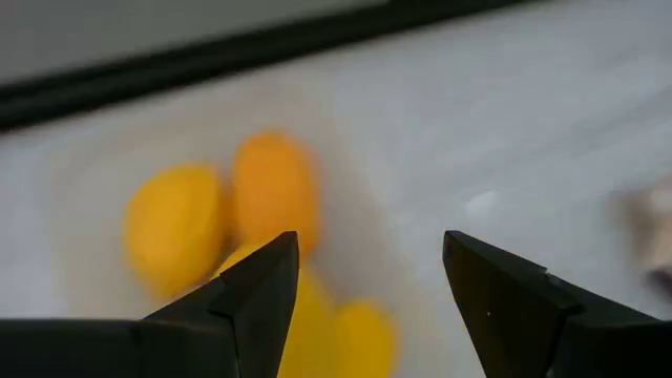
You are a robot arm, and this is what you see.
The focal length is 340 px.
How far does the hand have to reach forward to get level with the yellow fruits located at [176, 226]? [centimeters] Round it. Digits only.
4
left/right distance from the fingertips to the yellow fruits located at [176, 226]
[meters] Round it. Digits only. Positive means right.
-0.08
